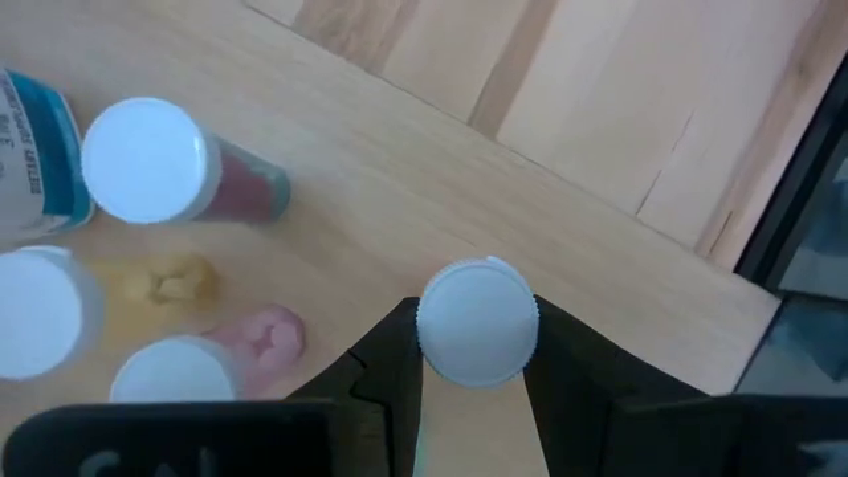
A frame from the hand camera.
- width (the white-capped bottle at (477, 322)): 2.5 centimetres
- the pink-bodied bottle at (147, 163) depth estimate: 8.6 centimetres
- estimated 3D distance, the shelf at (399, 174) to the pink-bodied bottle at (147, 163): 7.8 centimetres
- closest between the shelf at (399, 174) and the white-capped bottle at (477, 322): the white-capped bottle
